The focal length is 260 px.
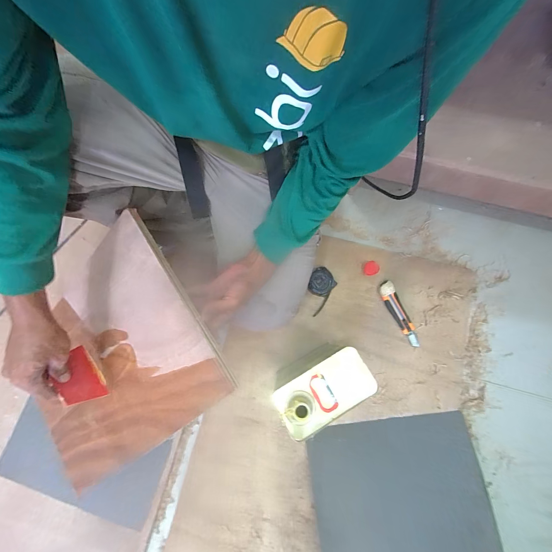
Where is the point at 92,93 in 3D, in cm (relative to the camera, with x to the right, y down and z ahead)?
(-26.4, -26.3, 37.7)

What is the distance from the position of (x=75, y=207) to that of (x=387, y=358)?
745mm

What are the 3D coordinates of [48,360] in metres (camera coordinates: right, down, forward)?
(-0.344, 0.127, 0.395)

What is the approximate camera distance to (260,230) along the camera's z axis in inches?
19.28

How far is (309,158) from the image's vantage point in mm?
412

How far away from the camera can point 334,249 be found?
2.409 feet

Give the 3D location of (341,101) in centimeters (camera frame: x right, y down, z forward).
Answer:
(7.1, -18.8, 28.1)

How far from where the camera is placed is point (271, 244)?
0.467m

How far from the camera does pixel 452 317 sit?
700mm

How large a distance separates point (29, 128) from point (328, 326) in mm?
658

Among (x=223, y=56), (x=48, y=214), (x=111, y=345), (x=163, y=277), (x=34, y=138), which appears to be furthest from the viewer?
(x=111, y=345)

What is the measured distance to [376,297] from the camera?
711 mm

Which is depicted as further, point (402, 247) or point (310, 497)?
point (402, 247)

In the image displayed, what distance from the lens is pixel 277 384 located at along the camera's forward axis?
0.673m

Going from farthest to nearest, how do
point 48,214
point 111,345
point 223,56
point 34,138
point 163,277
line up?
point 111,345 > point 163,277 > point 48,214 > point 34,138 > point 223,56

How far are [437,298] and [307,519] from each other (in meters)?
0.632

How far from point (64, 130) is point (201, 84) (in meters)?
0.199

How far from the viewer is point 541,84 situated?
2.048 feet

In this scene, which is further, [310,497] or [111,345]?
[310,497]

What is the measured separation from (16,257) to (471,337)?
0.945 meters

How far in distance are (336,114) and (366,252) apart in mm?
490

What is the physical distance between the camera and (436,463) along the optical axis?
0.635 meters
